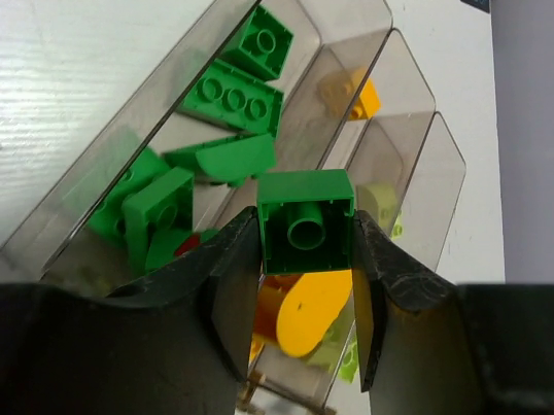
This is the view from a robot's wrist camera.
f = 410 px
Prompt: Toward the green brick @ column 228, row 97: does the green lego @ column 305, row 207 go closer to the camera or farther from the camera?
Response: farther

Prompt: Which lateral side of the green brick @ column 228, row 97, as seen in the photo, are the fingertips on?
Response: right

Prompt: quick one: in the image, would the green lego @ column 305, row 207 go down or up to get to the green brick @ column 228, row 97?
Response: up

